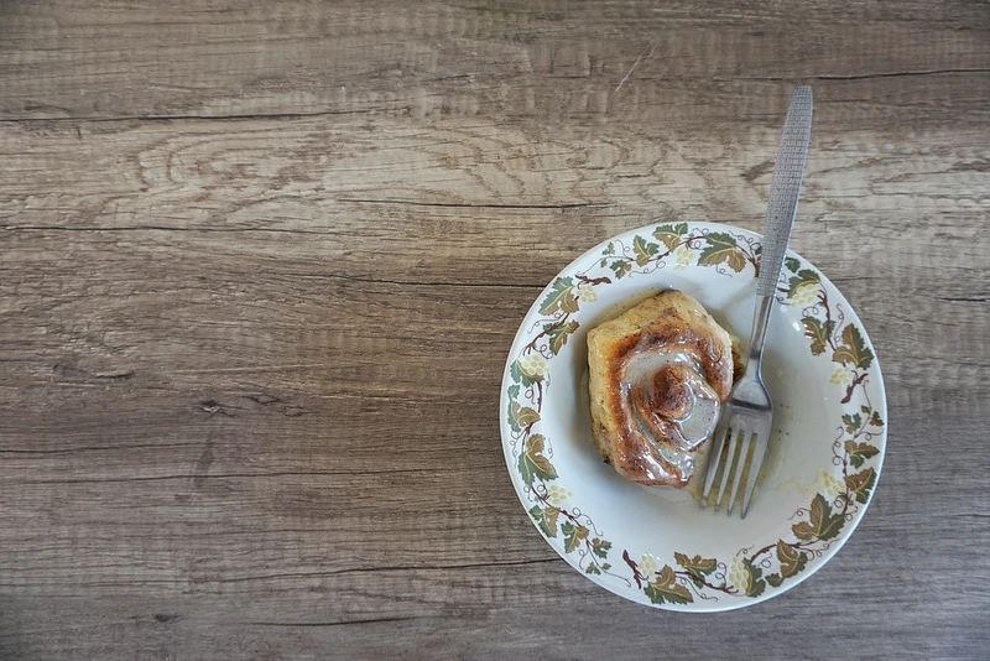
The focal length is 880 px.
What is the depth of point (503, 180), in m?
0.461
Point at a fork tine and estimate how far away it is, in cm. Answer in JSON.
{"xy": [740, 466], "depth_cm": 41.9}
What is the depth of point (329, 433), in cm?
45.6
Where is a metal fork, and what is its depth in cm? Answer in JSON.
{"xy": [750, 386], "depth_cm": 41.3}
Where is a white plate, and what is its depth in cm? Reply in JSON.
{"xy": [672, 520], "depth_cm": 41.6}
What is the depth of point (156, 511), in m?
0.456
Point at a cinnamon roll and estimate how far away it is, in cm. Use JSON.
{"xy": [657, 386], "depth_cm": 40.5}
